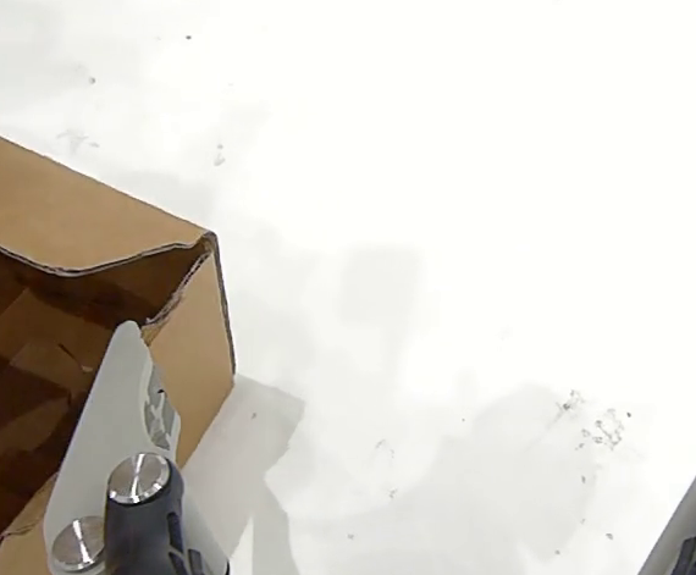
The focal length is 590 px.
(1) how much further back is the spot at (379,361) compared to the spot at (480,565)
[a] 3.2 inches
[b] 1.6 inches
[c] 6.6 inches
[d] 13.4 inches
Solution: b
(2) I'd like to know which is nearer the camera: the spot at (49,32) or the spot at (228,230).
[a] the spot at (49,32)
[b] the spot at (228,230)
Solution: b
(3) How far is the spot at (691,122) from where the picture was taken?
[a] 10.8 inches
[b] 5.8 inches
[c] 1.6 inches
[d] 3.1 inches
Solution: a
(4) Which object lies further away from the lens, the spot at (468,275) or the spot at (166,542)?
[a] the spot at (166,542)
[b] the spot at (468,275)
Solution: b
